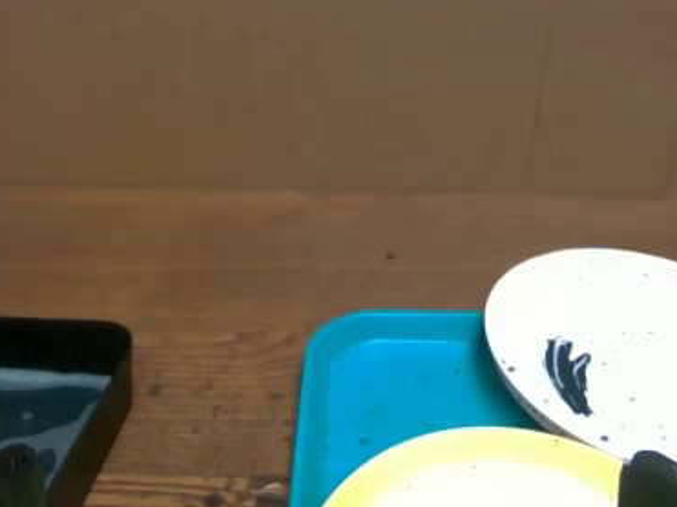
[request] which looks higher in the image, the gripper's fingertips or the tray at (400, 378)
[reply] The tray at (400, 378)
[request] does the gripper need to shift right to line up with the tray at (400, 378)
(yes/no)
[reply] Yes
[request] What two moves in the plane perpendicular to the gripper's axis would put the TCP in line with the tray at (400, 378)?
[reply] Right by 4.1 cm and down by 14.5 cm
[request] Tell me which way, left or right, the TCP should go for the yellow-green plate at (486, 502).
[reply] Right
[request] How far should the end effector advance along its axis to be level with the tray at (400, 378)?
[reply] About 22.1 cm
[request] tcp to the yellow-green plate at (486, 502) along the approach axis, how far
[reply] About 12.9 cm
